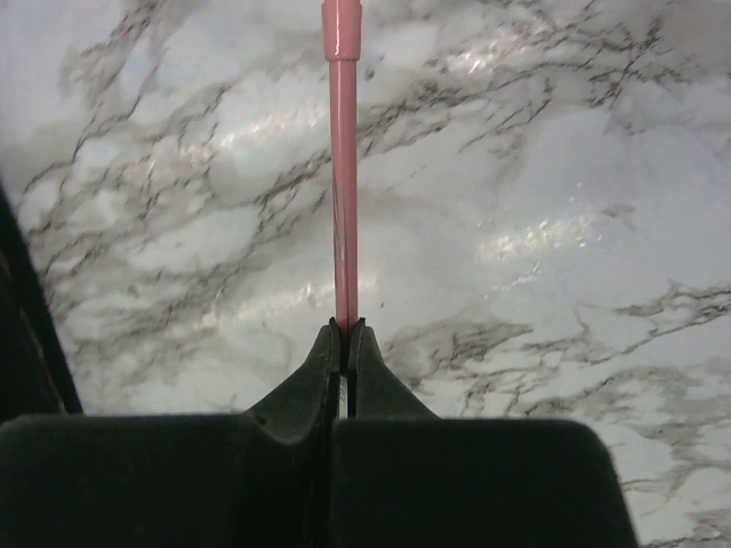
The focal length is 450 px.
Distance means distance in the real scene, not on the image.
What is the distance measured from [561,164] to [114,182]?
0.209m

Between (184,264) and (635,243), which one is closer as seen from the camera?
(635,243)

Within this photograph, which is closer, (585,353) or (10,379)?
(585,353)

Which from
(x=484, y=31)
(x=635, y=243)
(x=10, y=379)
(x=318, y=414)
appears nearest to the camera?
(x=318, y=414)

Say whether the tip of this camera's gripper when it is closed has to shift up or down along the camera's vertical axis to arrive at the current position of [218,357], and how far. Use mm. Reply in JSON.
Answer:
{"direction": "down", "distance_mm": 26}

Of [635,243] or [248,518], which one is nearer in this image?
[248,518]

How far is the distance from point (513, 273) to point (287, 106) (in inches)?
5.07

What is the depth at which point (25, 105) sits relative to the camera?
8.21 inches

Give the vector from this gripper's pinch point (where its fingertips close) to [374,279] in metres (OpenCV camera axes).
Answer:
(0.009, -0.018, 0.073)

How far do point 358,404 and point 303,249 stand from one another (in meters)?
0.145

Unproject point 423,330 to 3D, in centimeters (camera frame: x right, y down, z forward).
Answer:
(2.8, 2.8, 22.9)

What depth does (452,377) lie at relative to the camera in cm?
23.7

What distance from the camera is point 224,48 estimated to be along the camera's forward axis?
19.1 centimetres

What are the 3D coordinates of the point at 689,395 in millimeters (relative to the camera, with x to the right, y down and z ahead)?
(164, 61, 227)

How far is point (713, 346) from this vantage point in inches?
8.51

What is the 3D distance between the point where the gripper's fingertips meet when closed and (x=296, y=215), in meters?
0.086

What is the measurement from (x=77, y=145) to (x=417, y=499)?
0.245m

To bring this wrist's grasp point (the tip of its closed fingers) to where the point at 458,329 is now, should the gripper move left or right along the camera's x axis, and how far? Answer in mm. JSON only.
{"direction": "right", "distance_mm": 52}

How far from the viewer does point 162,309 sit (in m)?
0.241

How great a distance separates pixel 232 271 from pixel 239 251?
0.038 feet

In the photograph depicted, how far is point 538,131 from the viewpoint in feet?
0.622

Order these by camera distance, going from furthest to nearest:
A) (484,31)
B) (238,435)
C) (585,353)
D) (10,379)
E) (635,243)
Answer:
(10,379), (585,353), (635,243), (484,31), (238,435)

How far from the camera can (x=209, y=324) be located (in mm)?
241

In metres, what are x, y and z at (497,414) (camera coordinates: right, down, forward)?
(0.070, 0.075, 0.243)

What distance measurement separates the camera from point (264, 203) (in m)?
0.214

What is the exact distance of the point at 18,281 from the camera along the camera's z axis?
24.1cm

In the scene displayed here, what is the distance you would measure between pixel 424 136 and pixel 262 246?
0.306 feet
